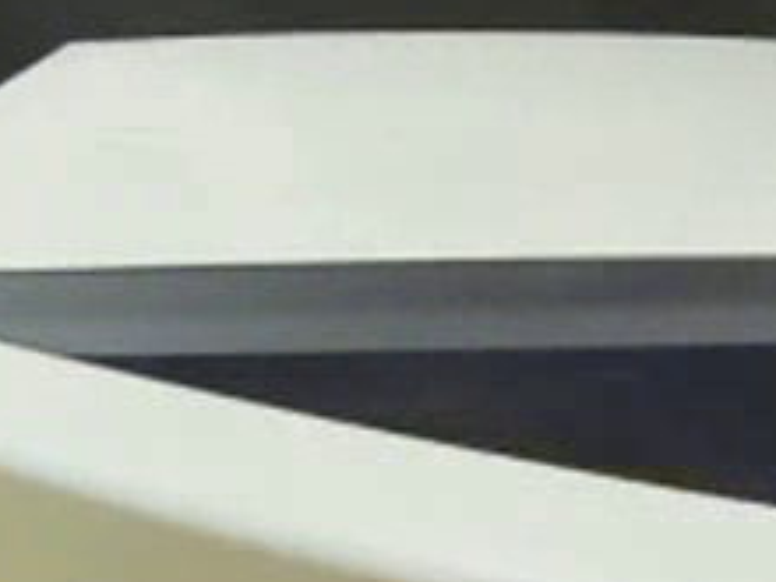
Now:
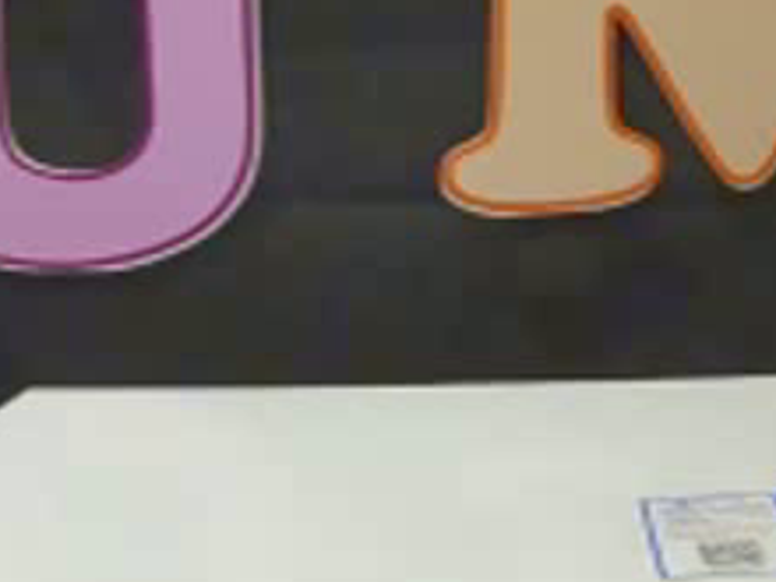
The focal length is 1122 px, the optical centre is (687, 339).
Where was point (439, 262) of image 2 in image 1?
out of view
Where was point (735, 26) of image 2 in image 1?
out of view
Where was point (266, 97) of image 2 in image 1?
out of view
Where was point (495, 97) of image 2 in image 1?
out of view
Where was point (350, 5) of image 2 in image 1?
out of view
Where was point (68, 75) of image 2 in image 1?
out of view
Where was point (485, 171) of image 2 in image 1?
out of view
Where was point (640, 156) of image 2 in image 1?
out of view
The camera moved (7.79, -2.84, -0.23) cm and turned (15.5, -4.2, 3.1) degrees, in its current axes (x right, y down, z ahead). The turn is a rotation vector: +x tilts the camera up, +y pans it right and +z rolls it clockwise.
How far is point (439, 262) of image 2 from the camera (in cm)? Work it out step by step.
Same point in image 1: out of view, so can't triangulate
Depth ≈ 59.1 cm
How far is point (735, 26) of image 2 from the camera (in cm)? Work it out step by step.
Same point in image 1: out of view, so can't triangulate
Depth ≈ 56.6 cm
